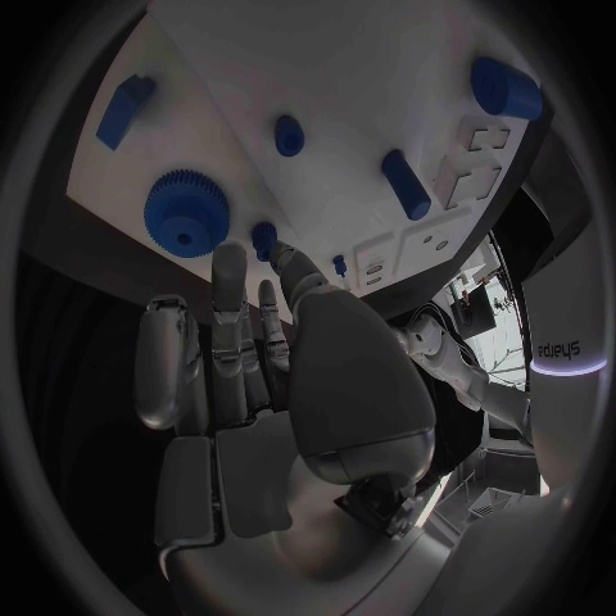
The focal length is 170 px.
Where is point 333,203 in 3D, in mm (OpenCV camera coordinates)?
(22, -63, 120)

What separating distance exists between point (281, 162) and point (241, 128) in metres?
0.027

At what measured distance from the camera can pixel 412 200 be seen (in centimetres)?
7.7

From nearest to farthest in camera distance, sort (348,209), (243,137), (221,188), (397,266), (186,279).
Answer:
(243,137)
(221,188)
(348,209)
(186,279)
(397,266)

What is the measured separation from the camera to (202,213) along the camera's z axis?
3.59 inches

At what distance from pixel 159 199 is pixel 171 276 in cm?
10.1

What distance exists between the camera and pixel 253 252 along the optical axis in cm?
15.8

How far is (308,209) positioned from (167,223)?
9.8cm

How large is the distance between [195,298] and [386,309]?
51.1cm

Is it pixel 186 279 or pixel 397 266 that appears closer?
pixel 186 279

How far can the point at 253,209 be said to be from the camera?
0.119 meters

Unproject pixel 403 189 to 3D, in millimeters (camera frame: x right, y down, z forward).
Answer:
(58, -55, 81)

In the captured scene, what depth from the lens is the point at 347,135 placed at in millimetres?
75

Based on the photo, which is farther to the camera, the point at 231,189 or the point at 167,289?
the point at 167,289

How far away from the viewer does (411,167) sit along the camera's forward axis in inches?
3.80

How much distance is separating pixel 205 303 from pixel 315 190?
0.193 meters

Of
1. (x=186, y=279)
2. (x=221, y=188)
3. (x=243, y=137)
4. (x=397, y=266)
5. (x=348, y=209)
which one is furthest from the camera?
(x=397, y=266)

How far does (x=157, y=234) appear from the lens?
0.294 feet

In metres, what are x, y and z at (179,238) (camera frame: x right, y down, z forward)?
(-0.084, -0.037, 0.094)

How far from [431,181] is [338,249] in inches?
4.62

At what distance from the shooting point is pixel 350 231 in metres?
0.166

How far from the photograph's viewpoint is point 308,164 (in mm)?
88

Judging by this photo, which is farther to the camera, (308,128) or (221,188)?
(221,188)
